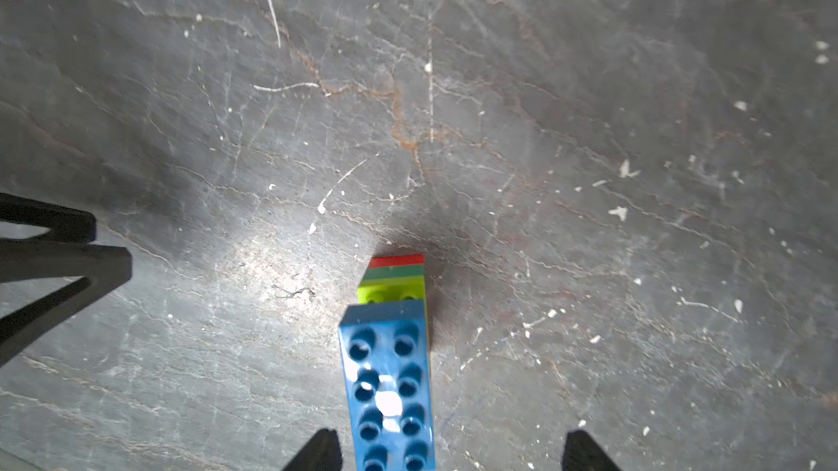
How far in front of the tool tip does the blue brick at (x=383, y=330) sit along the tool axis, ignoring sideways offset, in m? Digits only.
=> 0.040
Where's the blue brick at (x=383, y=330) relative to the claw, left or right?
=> left
